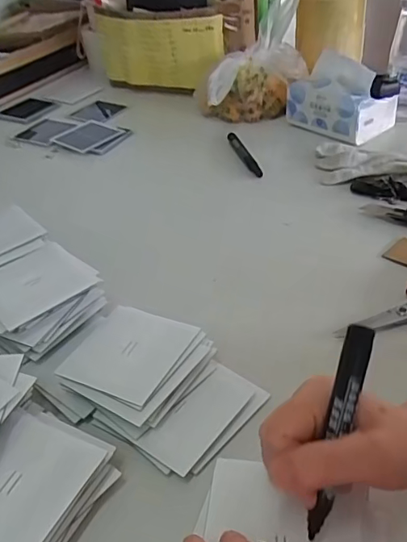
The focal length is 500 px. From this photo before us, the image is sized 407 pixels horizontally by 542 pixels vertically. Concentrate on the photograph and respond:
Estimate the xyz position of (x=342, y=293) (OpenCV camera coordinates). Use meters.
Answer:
(0.142, 0.023, 0.499)

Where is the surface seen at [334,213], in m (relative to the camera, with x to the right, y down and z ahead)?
(0.159, -0.069, 0.603)

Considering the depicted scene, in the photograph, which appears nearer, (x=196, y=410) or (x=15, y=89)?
(x=196, y=410)

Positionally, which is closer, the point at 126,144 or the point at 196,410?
the point at 196,410

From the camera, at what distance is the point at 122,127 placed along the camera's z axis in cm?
85.1

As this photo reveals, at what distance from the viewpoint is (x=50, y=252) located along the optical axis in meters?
0.503

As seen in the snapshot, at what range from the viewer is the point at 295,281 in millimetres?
513

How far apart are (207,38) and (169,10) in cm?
7.4

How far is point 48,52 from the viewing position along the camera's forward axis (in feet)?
3.391

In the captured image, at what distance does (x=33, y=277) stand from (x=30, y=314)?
4.9 centimetres

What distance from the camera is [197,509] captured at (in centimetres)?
34.7

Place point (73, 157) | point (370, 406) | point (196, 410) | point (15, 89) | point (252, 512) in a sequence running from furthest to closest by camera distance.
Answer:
1. point (15, 89)
2. point (73, 157)
3. point (196, 410)
4. point (252, 512)
5. point (370, 406)

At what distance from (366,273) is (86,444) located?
329 millimetres

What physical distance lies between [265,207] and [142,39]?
1.502ft

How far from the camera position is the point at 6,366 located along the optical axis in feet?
1.236

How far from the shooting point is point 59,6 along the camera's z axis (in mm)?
1182

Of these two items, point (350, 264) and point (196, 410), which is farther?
point (350, 264)

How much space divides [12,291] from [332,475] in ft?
1.096

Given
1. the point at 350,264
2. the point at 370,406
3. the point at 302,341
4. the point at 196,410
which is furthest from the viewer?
the point at 350,264

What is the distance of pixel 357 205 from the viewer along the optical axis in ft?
1.979

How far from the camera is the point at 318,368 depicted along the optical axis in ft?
1.414

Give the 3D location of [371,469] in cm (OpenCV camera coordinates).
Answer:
(8.2, 9.7, 23.3)

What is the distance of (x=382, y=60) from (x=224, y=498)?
104.4 cm
